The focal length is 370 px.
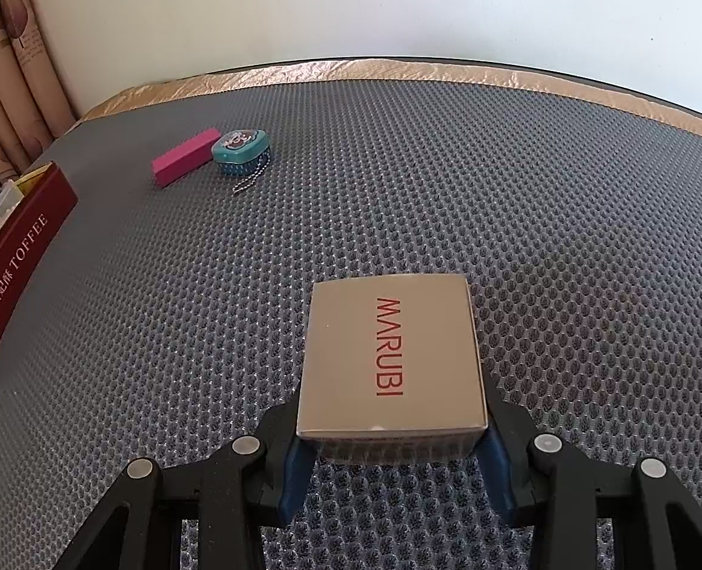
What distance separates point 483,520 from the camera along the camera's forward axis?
91 millimetres

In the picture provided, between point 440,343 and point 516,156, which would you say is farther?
point 516,156

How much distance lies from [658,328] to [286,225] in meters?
0.18

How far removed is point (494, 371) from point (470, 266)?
0.05m

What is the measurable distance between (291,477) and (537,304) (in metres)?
0.11

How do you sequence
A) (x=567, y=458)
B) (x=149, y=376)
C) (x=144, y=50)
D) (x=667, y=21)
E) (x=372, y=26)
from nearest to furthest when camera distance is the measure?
(x=567, y=458), (x=149, y=376), (x=667, y=21), (x=372, y=26), (x=144, y=50)

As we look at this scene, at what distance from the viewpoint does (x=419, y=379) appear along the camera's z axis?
0.289 ft

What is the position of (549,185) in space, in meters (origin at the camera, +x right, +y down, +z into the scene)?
(0.102, -0.052, 0.168)

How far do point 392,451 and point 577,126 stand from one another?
23.5 cm

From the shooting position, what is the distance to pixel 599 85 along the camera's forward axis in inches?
9.77

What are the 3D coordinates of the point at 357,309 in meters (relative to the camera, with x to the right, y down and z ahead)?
(0.002, 0.007, 0.104)

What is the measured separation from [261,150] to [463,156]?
0.13m

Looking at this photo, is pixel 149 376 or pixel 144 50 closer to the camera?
pixel 149 376

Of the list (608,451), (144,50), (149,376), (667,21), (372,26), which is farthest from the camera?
(144,50)

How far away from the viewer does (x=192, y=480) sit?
0.07 meters

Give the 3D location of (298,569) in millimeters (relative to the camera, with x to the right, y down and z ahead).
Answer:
(-20, 90, 92)

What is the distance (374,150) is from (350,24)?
0.24 m

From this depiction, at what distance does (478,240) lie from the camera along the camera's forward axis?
0.15 m

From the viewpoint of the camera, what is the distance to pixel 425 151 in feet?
0.68

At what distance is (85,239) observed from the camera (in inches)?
9.89

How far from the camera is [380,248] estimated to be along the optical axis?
0.16 meters

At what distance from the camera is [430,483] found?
0.10 meters

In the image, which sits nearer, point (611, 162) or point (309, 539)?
point (309, 539)
